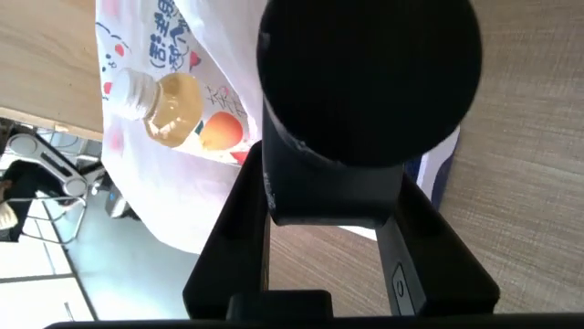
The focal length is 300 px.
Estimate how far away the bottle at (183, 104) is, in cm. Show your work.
Actual size ≈ 6.4 cm
Endpoints: (169, 147), (193, 77)
Size in pixels = sqrt((193 - 169)^2 + (147 - 77)^2) = 74 px
Distance from the camera = focal length * actual size / size in pixels = 300 * 6.4 / 74 = 25.9 cm
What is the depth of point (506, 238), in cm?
20.7
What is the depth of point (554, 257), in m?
0.190
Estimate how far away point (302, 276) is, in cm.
30.4
